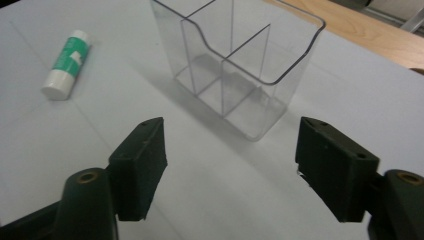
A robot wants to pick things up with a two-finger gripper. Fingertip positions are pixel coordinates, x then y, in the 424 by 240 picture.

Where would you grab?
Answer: [[48, 69], [100, 65]]

